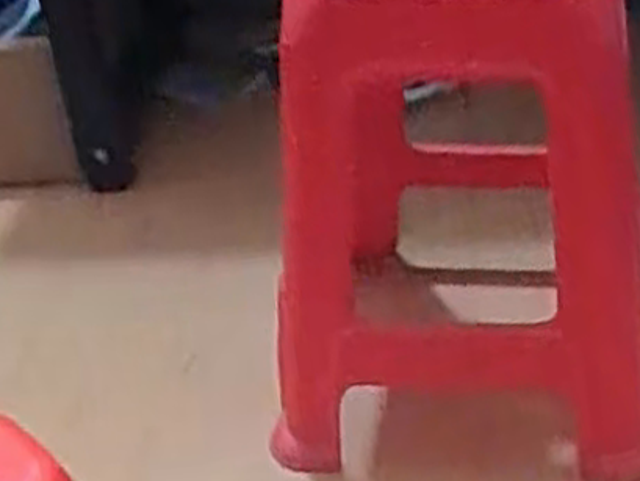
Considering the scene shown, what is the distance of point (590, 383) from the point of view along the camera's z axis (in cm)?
113.8

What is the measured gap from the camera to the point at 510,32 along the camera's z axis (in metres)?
1.10

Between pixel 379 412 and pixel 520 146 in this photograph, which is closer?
pixel 379 412

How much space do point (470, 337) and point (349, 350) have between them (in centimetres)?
11.1

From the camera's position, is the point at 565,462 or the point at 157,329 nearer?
the point at 565,462

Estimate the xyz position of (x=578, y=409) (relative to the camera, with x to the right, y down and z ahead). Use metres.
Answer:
(0.247, 0.163, 1.150)

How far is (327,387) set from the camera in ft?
3.77

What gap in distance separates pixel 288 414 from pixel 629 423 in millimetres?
328

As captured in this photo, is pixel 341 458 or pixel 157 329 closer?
pixel 341 458

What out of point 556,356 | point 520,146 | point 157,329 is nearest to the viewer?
point 556,356

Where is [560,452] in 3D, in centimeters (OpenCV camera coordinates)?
(23.3, 20.5, 116.4)

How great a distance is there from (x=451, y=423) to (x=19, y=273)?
0.75 meters

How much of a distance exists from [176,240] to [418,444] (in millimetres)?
591

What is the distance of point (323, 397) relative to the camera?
3.796 feet

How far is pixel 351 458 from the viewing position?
3.925 feet

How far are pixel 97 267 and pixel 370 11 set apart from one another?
0.77 meters

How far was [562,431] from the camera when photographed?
3.796 ft

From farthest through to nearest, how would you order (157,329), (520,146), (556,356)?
(157,329) → (520,146) → (556,356)

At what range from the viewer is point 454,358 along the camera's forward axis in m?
1.12

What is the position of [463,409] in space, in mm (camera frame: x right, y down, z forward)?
(136, 159, 1141)

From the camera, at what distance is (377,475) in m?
1.20

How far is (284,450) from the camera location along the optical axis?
1.21 metres

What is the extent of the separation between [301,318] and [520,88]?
1.067 feet
